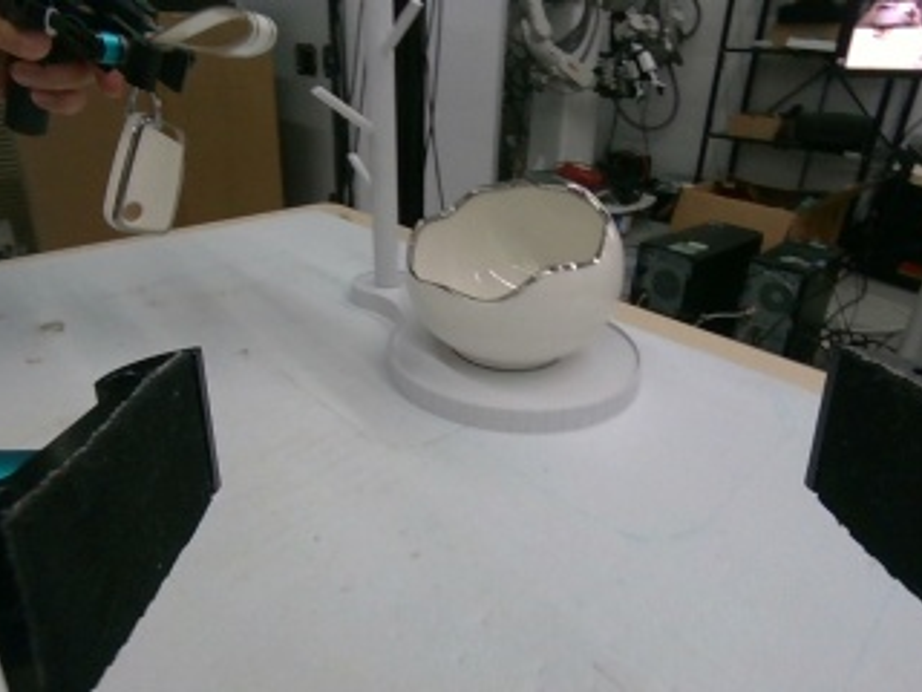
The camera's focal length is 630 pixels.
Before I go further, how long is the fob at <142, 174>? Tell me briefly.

Probably 6.7 cm.

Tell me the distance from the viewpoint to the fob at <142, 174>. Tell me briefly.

The fob at <142, 174> sits about 34.4 cm away.

